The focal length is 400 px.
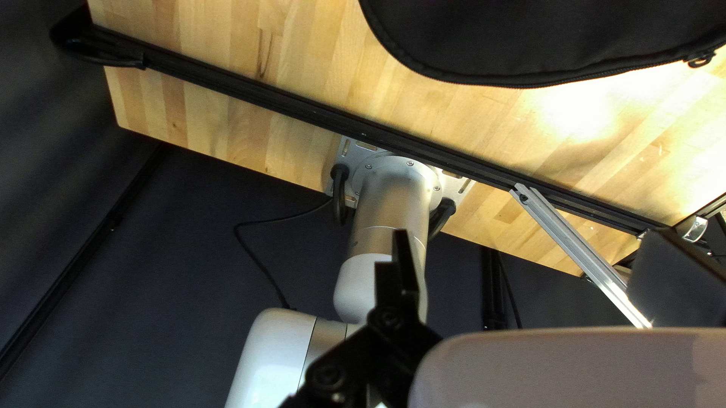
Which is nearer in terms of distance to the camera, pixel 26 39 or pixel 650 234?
pixel 650 234

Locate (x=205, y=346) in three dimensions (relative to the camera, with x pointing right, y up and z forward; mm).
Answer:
(-295, -258, 754)

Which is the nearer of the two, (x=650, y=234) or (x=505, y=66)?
(x=650, y=234)

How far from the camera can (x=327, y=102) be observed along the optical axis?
0.486 m

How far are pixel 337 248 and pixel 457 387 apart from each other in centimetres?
87.2

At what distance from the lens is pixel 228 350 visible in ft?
2.502

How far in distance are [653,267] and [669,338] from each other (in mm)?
76

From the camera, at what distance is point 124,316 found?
739 millimetres

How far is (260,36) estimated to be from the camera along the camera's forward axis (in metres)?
0.437

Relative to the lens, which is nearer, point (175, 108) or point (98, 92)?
point (175, 108)

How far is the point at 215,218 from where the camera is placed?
89.8cm

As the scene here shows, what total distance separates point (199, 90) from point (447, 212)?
1.203 ft

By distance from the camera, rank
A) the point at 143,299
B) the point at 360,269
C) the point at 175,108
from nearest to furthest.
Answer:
the point at 360,269 < the point at 175,108 < the point at 143,299

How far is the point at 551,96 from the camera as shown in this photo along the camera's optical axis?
1.407 ft

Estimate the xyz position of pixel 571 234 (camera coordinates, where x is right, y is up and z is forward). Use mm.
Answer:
(250, -28, 471)

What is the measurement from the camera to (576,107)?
1.424 ft

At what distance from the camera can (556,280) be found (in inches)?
39.62

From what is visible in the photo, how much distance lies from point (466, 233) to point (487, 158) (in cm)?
15.7

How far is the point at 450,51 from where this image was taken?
0.289m

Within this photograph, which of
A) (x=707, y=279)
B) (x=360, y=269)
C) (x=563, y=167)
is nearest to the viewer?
(x=707, y=279)

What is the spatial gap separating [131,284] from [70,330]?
11.9 centimetres

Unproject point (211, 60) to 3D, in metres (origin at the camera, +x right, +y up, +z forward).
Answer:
(-0.177, 0.179, 0.471)

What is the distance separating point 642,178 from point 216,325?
74.3 centimetres
